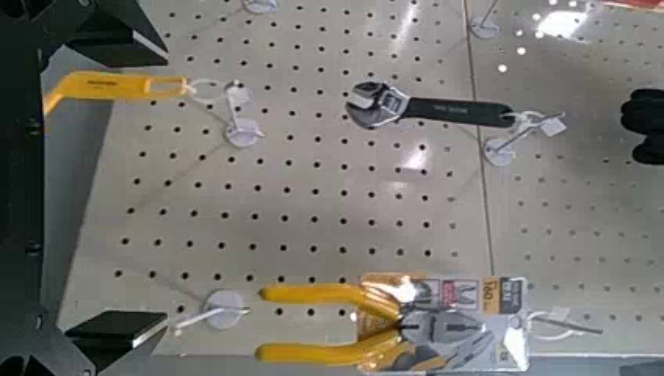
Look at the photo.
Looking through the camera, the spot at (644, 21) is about 47.1 cm away.
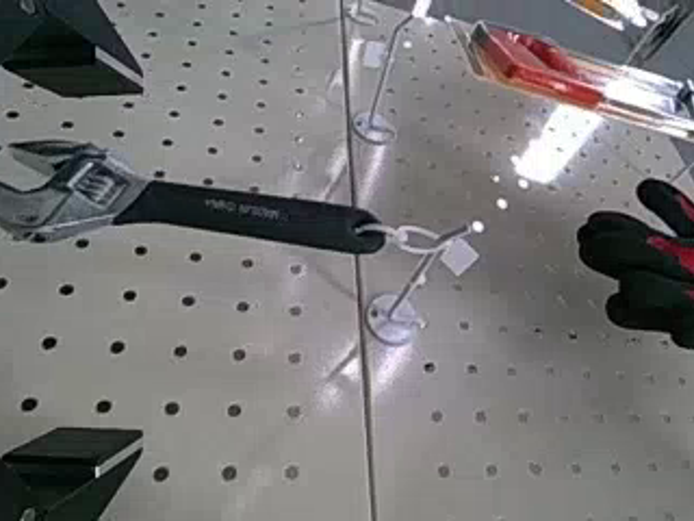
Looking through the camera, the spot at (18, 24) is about 8.7 cm away.
